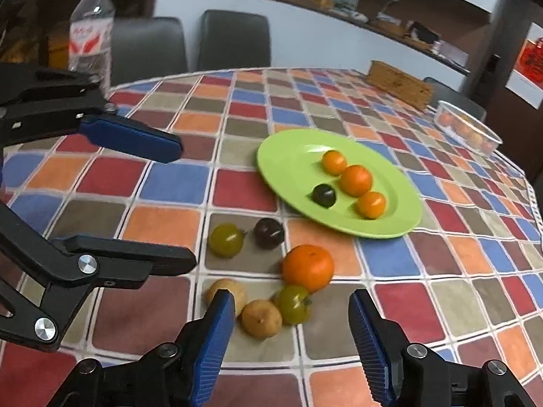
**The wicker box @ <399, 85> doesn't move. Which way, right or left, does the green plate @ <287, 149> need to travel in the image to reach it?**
right

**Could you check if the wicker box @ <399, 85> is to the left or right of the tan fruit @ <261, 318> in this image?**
right

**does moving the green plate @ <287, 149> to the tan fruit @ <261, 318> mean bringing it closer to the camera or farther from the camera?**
closer

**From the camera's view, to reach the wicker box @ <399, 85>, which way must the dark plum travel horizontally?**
right

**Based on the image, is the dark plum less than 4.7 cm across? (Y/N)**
Y

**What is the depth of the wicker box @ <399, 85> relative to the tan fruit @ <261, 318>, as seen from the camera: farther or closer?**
farther

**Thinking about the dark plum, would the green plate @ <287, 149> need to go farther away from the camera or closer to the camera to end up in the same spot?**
closer

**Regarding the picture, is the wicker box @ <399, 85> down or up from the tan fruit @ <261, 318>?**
up

